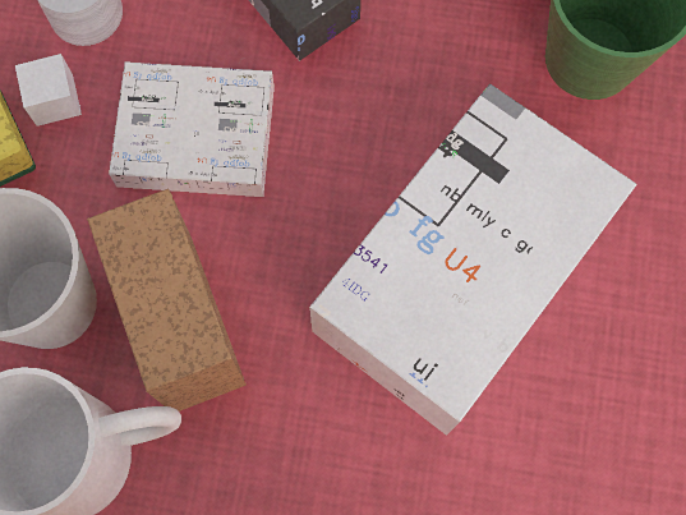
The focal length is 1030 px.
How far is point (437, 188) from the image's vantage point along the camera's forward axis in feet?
1.811

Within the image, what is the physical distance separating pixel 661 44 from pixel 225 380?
0.313 m

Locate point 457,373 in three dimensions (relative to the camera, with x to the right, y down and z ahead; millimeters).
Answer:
(58, 59, 525)

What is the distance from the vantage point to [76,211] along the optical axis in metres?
0.616

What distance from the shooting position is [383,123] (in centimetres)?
63.3

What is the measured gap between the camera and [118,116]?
60.7cm

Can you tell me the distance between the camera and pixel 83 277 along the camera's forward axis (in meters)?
0.536

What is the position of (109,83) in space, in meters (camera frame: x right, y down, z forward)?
(-0.147, -0.109, 0.639)

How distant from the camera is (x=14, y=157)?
0.596 m

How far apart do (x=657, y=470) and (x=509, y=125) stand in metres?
0.209

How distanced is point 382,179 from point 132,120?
154 mm

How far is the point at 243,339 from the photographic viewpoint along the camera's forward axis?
596 mm

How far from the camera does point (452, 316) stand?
1.750ft

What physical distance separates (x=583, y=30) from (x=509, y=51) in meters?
0.048
